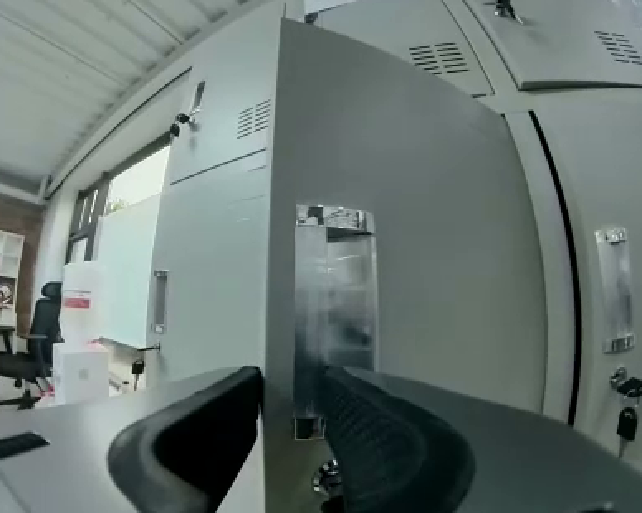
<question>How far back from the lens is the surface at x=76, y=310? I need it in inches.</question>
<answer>40.7 inches</answer>
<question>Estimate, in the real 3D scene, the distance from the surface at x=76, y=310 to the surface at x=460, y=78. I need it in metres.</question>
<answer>1.821 metres</answer>
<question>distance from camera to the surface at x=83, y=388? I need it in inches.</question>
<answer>37.4 inches</answer>
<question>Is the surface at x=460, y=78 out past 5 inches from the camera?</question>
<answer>yes</answer>
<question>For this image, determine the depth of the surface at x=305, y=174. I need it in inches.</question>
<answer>4.8 inches</answer>
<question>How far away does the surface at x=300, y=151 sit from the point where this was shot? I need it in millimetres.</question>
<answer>123 millimetres</answer>
